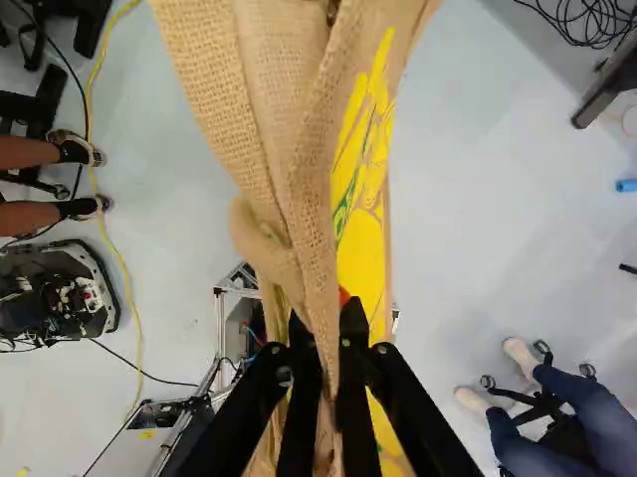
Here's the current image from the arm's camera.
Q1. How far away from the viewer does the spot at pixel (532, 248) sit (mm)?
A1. Depth: 1188 mm.

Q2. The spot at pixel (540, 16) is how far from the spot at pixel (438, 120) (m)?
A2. The distance is about 0.545 m.

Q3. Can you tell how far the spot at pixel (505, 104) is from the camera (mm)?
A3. 1001 mm, roughly.

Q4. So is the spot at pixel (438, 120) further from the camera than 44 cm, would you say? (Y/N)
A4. Y

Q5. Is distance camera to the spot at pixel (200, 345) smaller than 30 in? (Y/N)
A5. N

